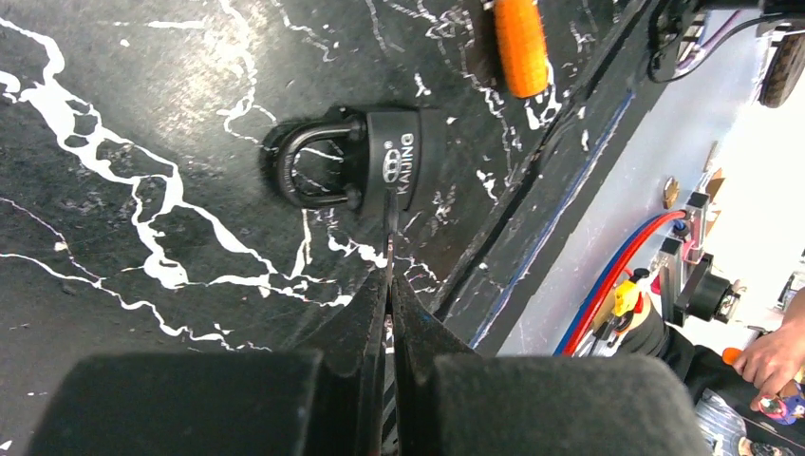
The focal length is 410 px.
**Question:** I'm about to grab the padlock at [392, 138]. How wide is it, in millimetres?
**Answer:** 51 mm

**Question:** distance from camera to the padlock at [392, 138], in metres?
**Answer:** 0.198 m

